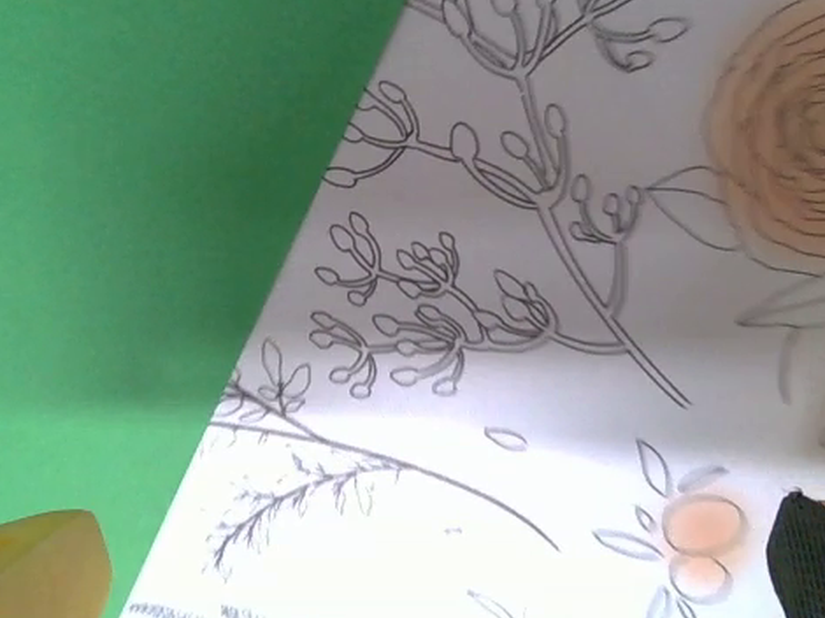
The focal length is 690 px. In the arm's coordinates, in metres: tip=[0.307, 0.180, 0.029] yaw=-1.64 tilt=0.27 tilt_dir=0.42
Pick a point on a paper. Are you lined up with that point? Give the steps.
Paper: pixel (534, 390)
Where the gripper would land: (460, 464)
Offset right in the picture ≈ 0.012 m
Offset up in the picture ≈ 0.013 m
Picture right, in the arm's axes = (cos(yaw), sin(yaw)) = (cos(-1.64), sin(-1.64)) = (-0.069, -0.998)
Picture up, in the arm's axes = (-sin(yaw), cos(yaw)) = (0.998, -0.069)
Move = offset right × picture right + offset up × picture up = 0.012 × (-0.069, -0.998) + 0.013 × (0.998, -0.069) = (0.012, -0.013) m
Goal = tip + move = (0.307, 0.180) + (0.012, -0.013) = (0.319, 0.167) m
Length of the move = √(0.012² + (-0.013)²) = 0.018 m
Lined up (within 0.02 m)? 0.018 < 0.02, so yes
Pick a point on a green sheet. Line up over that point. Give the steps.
Green sheet: pixel (125, 48)
Where the gripper would land: (460, 464)
Offset right in the picture ≈ -0.051 m
Offset up in the picture ≈ 0.068 m
Picture right, in the arm's axes = (cos(yaw), sin(yaw)) = (cos(-1.64), sin(-1.64)) = (-0.069, -0.998)
Picture up, in the arm's axes = (-sin(yaw), cos(yaw)) = (0.998, -0.069)
Move = offset right × picture right + offset up × picture up = -0.051 × (-0.069, -0.998) + 0.068 × (0.998, -0.069) = (0.071, 0.046) m
Goal = tip + move = (0.307, 0.180) + (0.071, 0.046) = (0.378, 0.226) m
Length of the move = √(0.071² + 0.046²) = 0.085 m
Already lined up (within 0.02 m)? 0.085 ≥ 0.02, so no
